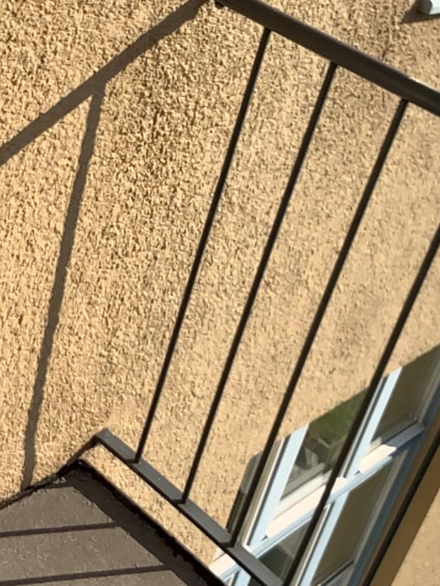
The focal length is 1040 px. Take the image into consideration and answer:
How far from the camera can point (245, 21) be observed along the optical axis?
1.80 metres

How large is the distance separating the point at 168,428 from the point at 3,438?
54 cm

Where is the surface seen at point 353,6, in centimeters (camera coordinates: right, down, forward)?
(26, -56, 204)

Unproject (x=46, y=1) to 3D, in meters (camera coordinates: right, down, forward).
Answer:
(-0.24, -0.40, 1.41)

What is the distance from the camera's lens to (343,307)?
293 cm

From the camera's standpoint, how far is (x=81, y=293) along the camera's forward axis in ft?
6.06

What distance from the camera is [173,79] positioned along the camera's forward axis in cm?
172

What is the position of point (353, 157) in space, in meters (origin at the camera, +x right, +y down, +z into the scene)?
(0.30, -0.31, 2.34)

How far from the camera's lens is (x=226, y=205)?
2.06m

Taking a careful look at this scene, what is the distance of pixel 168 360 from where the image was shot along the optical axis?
2220 mm

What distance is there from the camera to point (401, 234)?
2725 mm

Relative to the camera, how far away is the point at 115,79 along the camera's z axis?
160cm

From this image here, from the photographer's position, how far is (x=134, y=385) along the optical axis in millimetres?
2167
